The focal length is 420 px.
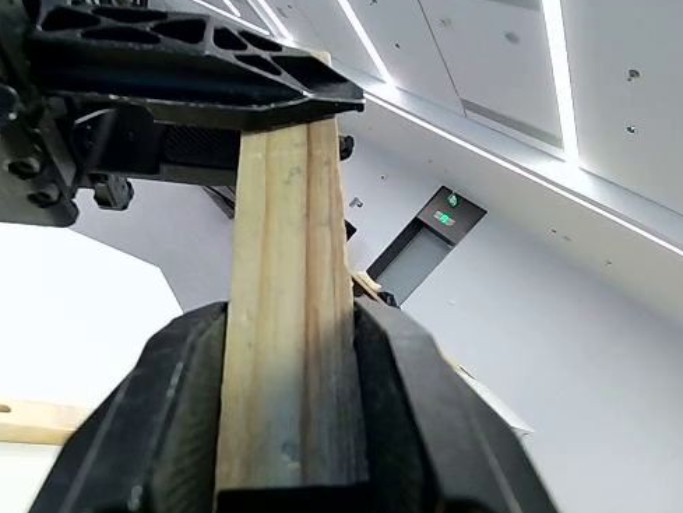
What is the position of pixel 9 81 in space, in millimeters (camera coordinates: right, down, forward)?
(-79, -42, 95)

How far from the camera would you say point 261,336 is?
0.272 ft

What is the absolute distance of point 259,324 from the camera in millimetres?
84

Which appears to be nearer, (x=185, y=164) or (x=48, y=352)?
(x=185, y=164)

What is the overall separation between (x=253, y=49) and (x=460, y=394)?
0.096 metres

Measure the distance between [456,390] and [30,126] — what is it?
113 mm

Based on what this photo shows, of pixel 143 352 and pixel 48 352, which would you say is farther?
pixel 48 352

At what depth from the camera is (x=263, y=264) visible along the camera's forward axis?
0.092m

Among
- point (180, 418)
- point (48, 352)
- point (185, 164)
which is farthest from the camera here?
point (48, 352)

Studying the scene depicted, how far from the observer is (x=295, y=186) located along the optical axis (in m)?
0.103

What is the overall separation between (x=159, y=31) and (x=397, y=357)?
0.318 feet

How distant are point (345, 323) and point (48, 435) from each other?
399mm

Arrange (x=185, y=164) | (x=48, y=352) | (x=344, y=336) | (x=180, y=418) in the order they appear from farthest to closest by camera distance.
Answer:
(x=48, y=352), (x=185, y=164), (x=344, y=336), (x=180, y=418)

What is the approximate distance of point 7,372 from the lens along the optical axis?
1.253ft

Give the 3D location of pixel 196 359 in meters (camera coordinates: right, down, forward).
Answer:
(-0.024, 0.017, 0.067)

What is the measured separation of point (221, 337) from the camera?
0.081 m

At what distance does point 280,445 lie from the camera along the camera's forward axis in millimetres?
72

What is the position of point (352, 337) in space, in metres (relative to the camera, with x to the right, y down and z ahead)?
(0.002, 0.016, 0.085)

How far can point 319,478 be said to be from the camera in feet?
0.229

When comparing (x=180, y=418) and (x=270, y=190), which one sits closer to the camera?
(x=180, y=418)

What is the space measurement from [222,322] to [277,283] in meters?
0.014

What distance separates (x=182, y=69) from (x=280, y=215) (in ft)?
0.144

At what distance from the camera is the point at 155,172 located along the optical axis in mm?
139
